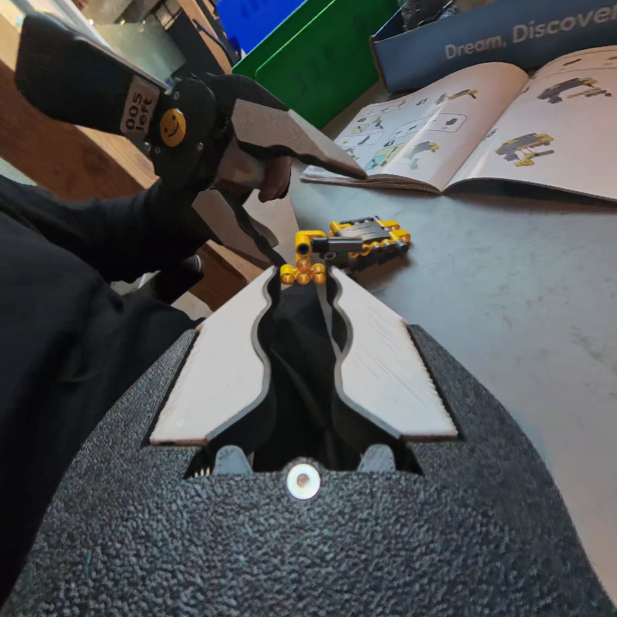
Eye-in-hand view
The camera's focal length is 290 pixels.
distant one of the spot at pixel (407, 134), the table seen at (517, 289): The spot at pixel (407, 134)
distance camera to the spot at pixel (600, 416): 11.0 cm
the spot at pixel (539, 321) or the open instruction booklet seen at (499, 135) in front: The spot at pixel (539, 321)
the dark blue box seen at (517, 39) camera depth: 21.8 cm
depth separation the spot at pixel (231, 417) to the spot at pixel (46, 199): 23.7 cm
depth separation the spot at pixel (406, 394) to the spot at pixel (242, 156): 13.0 cm
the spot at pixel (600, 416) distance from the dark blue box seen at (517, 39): 28.0 cm
